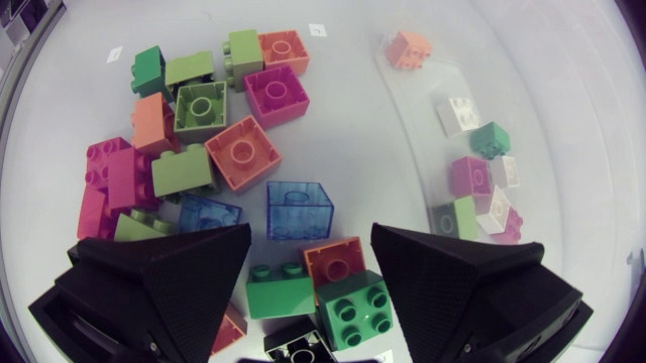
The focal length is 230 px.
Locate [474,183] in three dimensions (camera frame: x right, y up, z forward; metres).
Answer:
(0.091, -0.007, 0.106)

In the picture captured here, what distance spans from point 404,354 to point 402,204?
123 millimetres

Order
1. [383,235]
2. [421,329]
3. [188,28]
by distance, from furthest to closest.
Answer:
[188,28] > [383,235] > [421,329]

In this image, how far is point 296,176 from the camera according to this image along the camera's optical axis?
14.4cm

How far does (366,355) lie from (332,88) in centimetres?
20.2

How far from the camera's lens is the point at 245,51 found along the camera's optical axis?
4.90 inches

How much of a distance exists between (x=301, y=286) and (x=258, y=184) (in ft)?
0.219

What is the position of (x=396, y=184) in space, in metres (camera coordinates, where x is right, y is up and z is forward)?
(0.060, -0.010, 0.159)

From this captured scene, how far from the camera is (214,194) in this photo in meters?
0.125

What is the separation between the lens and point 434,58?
11.7 centimetres

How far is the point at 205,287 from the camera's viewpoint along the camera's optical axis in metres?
0.061

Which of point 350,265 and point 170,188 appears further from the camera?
point 350,265

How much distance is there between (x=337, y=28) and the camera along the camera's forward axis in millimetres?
191

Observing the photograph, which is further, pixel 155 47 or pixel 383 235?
pixel 155 47

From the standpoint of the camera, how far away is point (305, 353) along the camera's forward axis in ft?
0.321

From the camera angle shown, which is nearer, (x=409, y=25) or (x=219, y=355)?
(x=219, y=355)

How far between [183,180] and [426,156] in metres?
0.153

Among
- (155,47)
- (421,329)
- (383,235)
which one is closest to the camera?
(421,329)

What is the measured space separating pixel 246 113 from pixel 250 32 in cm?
5.6

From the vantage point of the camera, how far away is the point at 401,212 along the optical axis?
0.154 metres

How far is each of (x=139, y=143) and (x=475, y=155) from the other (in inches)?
7.13

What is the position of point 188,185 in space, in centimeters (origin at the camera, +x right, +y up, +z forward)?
(-6.0, -0.7, 9.8)

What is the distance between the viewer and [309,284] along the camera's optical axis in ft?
0.324
